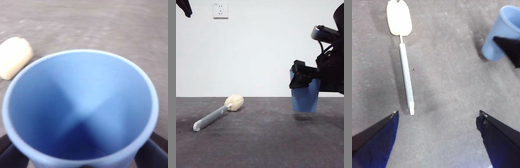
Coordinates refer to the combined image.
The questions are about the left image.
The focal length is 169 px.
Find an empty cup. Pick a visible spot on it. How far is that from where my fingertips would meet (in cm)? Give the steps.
Where the fingertips would meet: pixel (82, 122), depth ~ 13.4 cm
Empty cup: pixel (79, 113), depth ~ 14.1 cm
Forward = object depth - fingertip depth = 14.1 - 13.4 = 0.7 cm
Right of the fingertips ~ -0.2 cm
Down from the fingertips ~ -0.6 cm
Straight-line distance = sqrt(forward**2 + right**2 + down**2) = sqrt(0.7**2 + (-0.2)**2 + (-0.6)**2) = 0.9 cm
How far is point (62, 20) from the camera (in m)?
0.472
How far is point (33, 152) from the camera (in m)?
0.064
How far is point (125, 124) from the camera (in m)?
0.114
